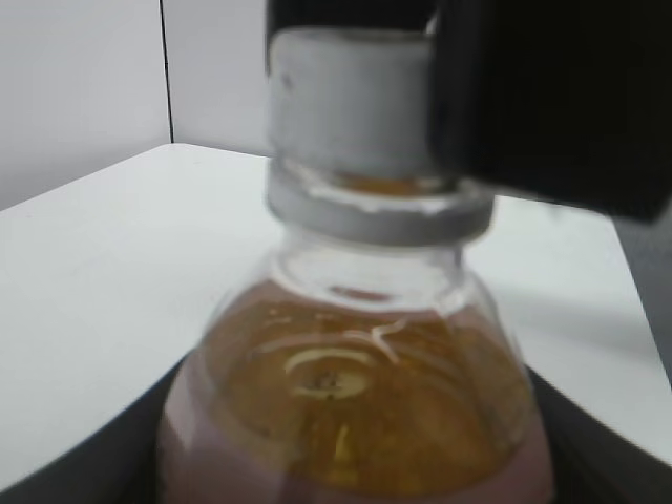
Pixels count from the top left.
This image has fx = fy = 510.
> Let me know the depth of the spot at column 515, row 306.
Roughly 41.7 centimeters.
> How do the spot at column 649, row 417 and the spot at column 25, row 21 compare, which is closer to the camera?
The spot at column 649, row 417.
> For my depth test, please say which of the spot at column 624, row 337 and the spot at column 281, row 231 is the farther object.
That's the spot at column 281, row 231.
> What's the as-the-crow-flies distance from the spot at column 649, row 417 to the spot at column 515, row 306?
My estimate is 12.4 centimeters.
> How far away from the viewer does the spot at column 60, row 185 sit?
Roughly 62.2 centimeters from the viewpoint.
